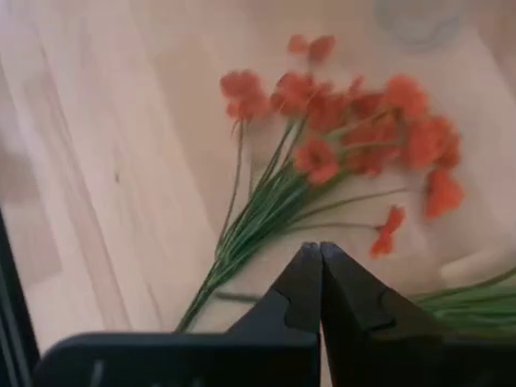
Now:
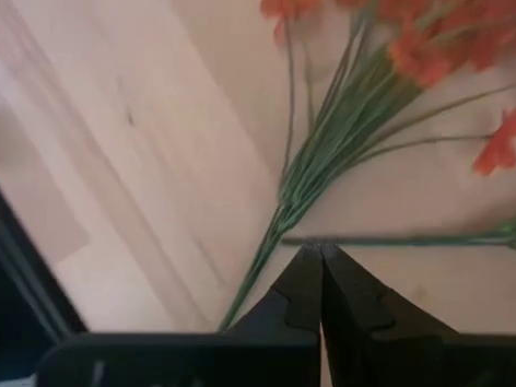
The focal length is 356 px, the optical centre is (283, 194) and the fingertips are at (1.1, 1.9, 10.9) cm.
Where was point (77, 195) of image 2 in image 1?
[61, 232]
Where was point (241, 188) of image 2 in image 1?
[189, 243]
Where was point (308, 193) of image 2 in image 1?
[238, 254]
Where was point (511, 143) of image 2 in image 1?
[391, 235]
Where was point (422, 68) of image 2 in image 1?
[318, 169]
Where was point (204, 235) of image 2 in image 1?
[154, 281]
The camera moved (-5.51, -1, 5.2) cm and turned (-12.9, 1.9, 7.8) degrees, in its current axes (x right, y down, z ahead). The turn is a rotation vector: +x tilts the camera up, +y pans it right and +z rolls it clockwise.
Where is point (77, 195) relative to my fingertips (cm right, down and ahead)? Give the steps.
Match in image 1: (61, 232)
Lens distortion: small
With the camera's turn undone = (61, 232) rotated by (12.9, -1.9, -7.8) degrees = (48, 183)
Disparity in x = 48 - 77 = -29 px
Pixels from centre = 48 - 283 = -235 px
Depth = (focal length * move right - pixels from centre * move ahead) / disparity = (356 * (-5.51) - (-235) * 5.2) / (-29) = (-1961.56 - (-1222)) / (-29) = -739.56 / (-29) = 25.5 cm
Right of the camera: about -14.9 cm
Down from the camera: about 0.0 cm
From the fingertips = (right, down, depth) - fingertips = (-14.9, 0.0, 25.5) - (1.1, 1.9, 10.9) = (-16.0, -1.9, 14.6) cm
Between the fingers? no
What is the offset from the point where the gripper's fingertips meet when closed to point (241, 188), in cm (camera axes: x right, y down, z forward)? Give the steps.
Match in image 1: (189, 243)
Lens distortion: small
With the camera's turn undone = (189, 243) rotated by (12.9, -1.9, -7.8) degrees = (179, 176)
Disparity in x = 179 - 241 = -62 px
Pixels from centre = 179 - 283 = -104 px
Depth = (focal length * move right - pixels from centre * move ahead) / disparity = (356 * (-5.51) - (-104) * 5.2) / (-62) = (-1961.56 - (-540.8)) / (-62) = -1420.76 / (-62) = 22.9 cm
Right of the camera = (x - centre x) * depth / focal length = (241 - 283) * 22.9 / 356 = -2.7 cm
Down from the camera = (y - centre y) * depth / focal length = (188 - 194) * 22.9 / 356 = -0.4 cm
From the fingertips = (right, down, depth) - fingertips = (-2.7, -0.4, 22.9) - (1.1, 1.9, 10.9) = (-3.8, -2.3, 12.0) cm
Between the fingers? no
